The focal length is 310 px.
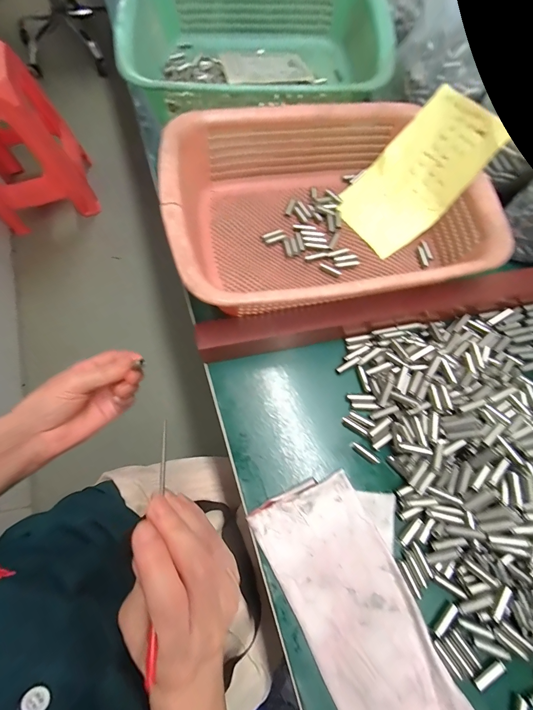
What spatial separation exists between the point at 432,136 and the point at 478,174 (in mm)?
68

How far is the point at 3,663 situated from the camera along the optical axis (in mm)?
140

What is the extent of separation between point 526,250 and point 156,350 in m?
1.392

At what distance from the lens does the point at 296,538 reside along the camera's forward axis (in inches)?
9.79

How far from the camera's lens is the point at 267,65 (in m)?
0.407

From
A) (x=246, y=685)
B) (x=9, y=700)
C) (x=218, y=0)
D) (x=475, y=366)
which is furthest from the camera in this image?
(x=218, y=0)

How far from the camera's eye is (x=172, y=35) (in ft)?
1.359

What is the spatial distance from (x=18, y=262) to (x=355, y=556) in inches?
68.16

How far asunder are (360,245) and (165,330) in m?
1.241

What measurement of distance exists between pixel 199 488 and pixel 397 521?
273 mm

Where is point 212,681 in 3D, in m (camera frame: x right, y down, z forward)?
(-0.036, 0.217, 0.206)

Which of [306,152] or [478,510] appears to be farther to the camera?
[306,152]

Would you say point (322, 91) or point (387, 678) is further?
point (322, 91)

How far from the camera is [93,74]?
1.528 meters

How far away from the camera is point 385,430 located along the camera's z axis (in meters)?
0.275

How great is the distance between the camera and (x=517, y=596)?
8.88 inches

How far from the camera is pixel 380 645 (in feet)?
0.737

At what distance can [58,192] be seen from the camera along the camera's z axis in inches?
48.87

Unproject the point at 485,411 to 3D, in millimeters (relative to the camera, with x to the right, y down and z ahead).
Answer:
(178, 46, 252)

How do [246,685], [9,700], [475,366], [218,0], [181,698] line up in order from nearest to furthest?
[9,700]
[181,698]
[475,366]
[246,685]
[218,0]

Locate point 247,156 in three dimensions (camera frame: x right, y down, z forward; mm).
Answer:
(-21, -221, 345)

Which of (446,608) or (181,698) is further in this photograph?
(446,608)

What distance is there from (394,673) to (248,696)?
0.697ft
